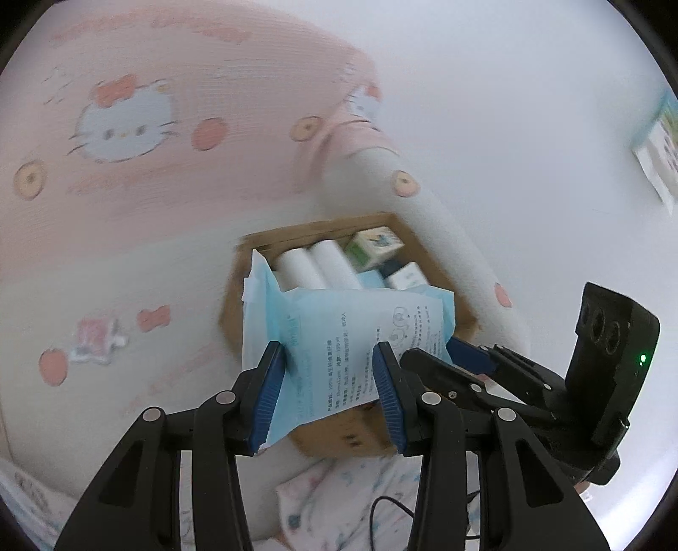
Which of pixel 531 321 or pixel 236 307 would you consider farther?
pixel 531 321

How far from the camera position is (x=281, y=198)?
589 millimetres

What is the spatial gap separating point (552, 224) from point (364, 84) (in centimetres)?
52.2

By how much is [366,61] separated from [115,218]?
0.636 meters

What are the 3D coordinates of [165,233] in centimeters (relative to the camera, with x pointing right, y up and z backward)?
(-31.2, 9.1, -40.6)

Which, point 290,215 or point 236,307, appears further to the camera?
point 290,215

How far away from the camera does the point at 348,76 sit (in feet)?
1.497

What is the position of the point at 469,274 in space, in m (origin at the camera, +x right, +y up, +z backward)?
(0.237, 0.014, -0.413)

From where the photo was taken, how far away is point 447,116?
46.4cm

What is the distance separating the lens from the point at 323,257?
33.9cm

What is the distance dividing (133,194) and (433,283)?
565 mm

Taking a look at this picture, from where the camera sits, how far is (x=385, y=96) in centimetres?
51.6

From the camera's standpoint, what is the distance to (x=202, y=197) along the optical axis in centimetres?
46.4

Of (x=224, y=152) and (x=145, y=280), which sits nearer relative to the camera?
(x=145, y=280)

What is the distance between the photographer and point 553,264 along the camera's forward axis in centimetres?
41.7

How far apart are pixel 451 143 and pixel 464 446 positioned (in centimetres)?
59.6

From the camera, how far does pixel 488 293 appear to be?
0.403 meters
